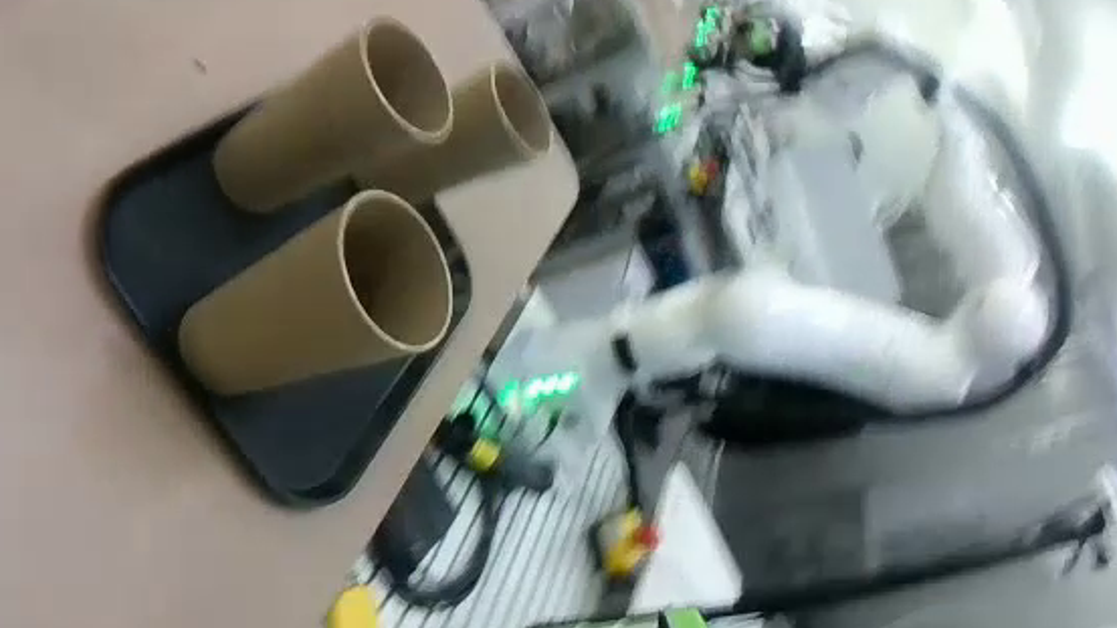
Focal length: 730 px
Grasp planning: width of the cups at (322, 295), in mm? 75 millimeters.
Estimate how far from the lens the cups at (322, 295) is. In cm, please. 34.5 centimeters.
